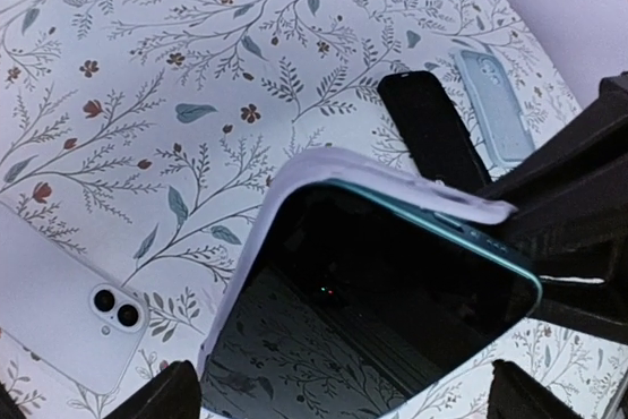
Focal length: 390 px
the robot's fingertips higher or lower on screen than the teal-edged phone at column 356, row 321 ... Lower.
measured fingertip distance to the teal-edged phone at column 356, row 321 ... 2 cm.
